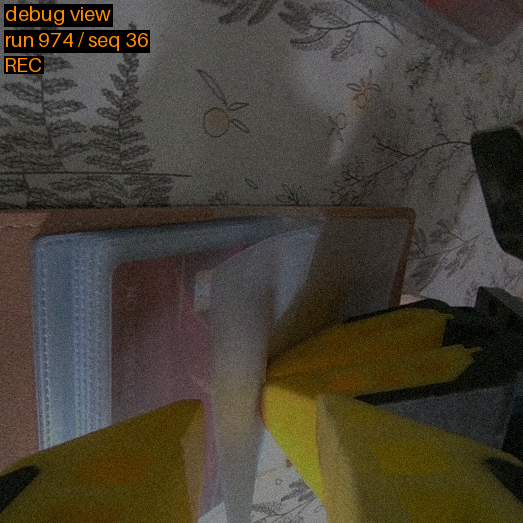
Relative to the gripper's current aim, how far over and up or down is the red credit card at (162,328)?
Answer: You'd go 0.025 meters left and 0.010 meters up.
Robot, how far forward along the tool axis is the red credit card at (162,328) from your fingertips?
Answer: 0.019 meters from the fingertips.
